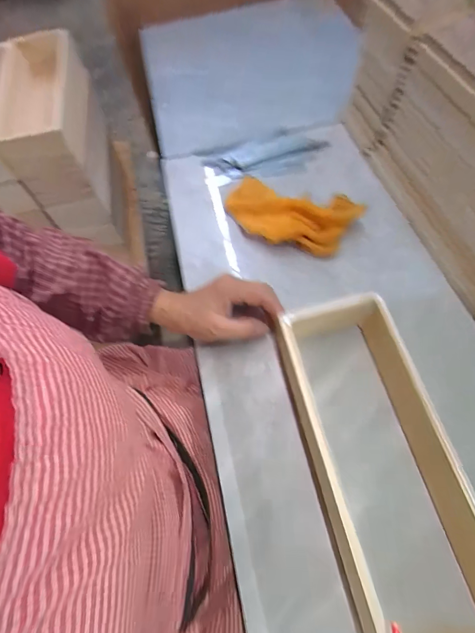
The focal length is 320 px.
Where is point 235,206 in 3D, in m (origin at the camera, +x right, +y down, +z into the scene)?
(-0.004, -0.152, 0.454)

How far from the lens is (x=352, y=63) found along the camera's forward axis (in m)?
0.561

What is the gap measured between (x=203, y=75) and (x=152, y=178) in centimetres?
92.5

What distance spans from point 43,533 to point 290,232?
1.230ft

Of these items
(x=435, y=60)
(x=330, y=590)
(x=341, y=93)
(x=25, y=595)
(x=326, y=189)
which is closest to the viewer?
(x=25, y=595)

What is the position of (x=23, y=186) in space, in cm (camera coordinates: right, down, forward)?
(-34.6, -20.9, 51.6)

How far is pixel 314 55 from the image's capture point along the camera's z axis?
563mm

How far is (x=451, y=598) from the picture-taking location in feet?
0.789

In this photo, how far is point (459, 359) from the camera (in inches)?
13.29

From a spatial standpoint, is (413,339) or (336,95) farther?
(336,95)

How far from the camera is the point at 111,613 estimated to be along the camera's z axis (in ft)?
0.470

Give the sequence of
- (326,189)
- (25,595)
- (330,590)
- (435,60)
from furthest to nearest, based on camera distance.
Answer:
1. (326,189)
2. (435,60)
3. (330,590)
4. (25,595)

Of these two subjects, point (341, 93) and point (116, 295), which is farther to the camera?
point (341, 93)

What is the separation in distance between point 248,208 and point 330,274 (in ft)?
0.468

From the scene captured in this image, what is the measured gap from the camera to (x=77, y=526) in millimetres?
144

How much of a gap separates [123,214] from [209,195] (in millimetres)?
443

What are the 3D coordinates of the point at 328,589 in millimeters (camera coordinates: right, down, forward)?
(76, 228, 262)

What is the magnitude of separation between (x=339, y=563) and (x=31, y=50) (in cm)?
87.9

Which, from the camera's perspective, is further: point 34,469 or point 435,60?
point 435,60

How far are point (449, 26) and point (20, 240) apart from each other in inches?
18.60

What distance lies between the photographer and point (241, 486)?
0.300 meters

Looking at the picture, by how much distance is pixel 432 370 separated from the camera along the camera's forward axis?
0.351 m

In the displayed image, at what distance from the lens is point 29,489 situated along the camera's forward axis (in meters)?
0.130
